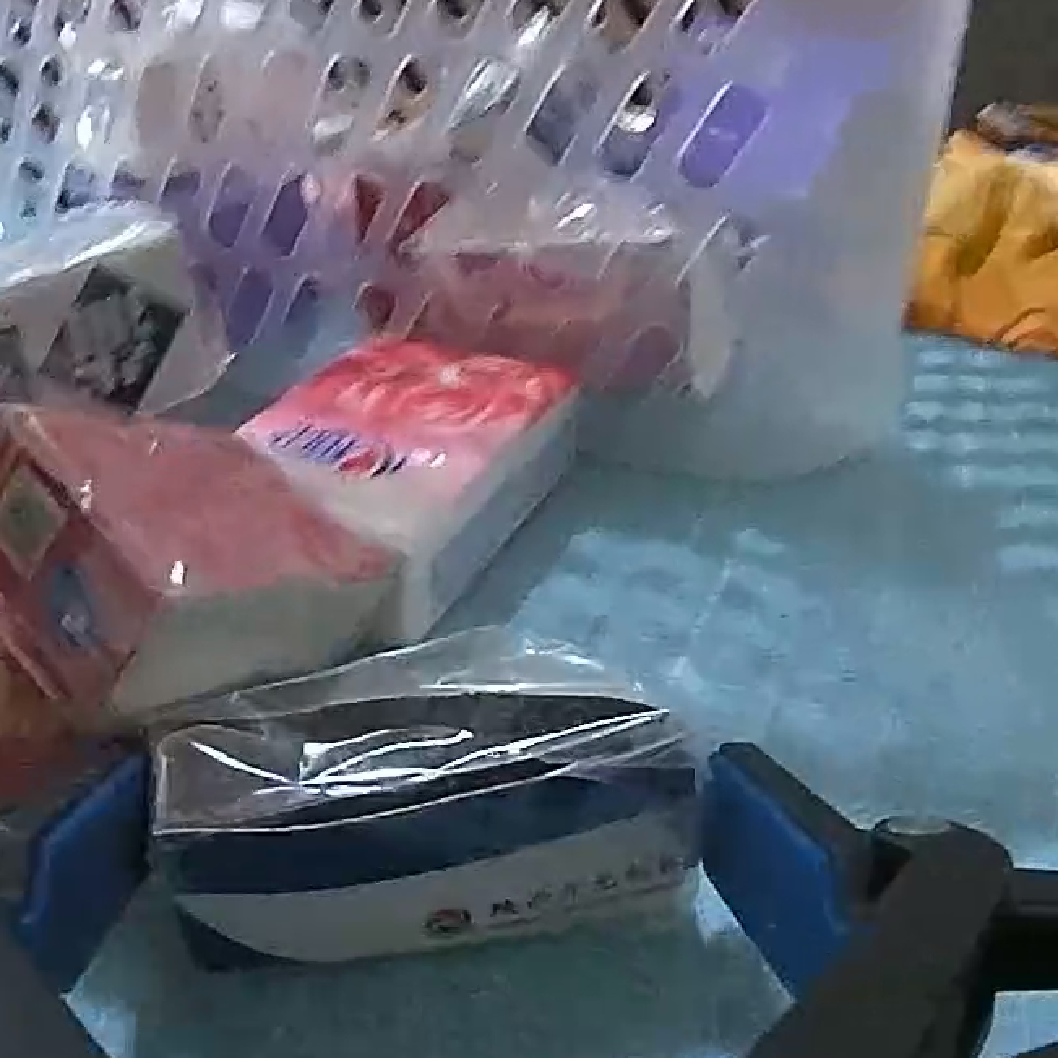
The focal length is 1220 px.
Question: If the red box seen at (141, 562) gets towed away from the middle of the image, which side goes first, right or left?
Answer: Left

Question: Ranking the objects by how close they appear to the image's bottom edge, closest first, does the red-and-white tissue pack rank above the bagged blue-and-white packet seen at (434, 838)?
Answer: No

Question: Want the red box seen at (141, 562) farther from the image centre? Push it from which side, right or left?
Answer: Right

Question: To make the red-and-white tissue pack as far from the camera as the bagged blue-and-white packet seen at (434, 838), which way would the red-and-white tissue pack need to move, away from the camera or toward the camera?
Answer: Toward the camera

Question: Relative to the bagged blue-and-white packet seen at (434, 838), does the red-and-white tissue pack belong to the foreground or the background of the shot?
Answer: The background

